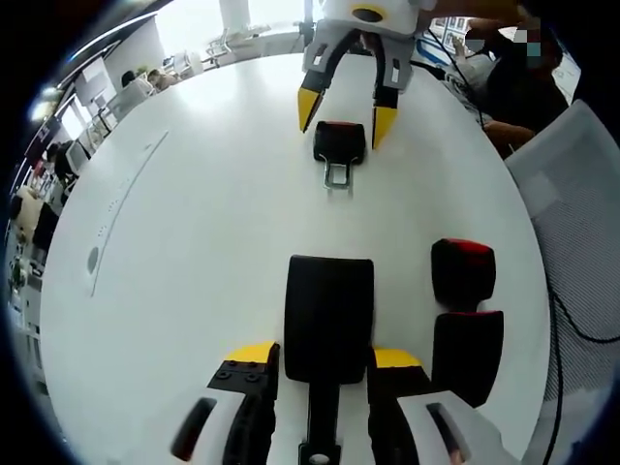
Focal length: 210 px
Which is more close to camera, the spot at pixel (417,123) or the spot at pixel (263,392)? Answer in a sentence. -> Depth-wise, of the spot at pixel (417,123) and the spot at pixel (263,392), the nearer is the spot at pixel (263,392).
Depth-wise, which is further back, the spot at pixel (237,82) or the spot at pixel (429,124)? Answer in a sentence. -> Seen from the camera, of the spot at pixel (237,82) and the spot at pixel (429,124) the further one is the spot at pixel (237,82).
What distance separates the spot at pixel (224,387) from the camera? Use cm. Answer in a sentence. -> The distance from the camera to the spot at pixel (224,387) is 6.1 centimeters.
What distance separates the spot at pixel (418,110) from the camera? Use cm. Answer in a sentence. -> The spot at pixel (418,110) has a depth from the camera of 23.9 centimeters.
